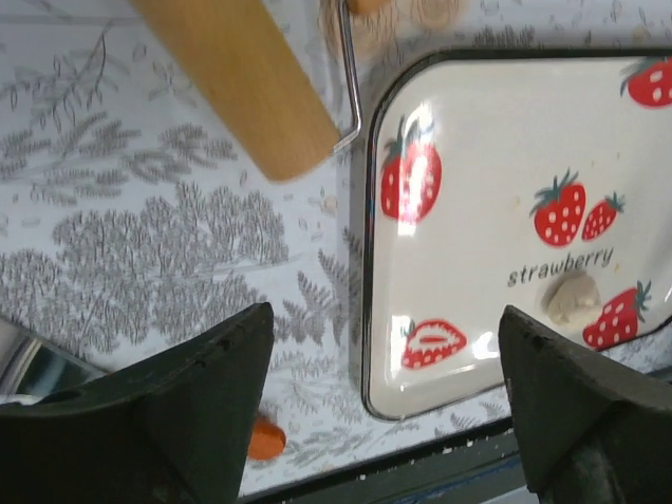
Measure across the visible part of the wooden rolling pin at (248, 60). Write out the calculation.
Actual size ≈ 3.8 cm
Endpoints: (203, 96), (282, 35)
Apparent size = sqrt((282 - 203)^2 + (96 - 35)^2) = 100 px
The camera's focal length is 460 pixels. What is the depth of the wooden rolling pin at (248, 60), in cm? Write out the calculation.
Depth = focal length * actual size / apparent size = 460 * 3.8 / 100 = 17.5 cm
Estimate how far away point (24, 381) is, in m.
0.23
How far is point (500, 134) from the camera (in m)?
0.27
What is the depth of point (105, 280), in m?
0.22
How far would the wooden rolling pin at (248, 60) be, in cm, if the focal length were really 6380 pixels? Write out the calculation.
Depth = focal length * actual size / apparent size = 6380 * 3.8 / 100 = 242.4 cm
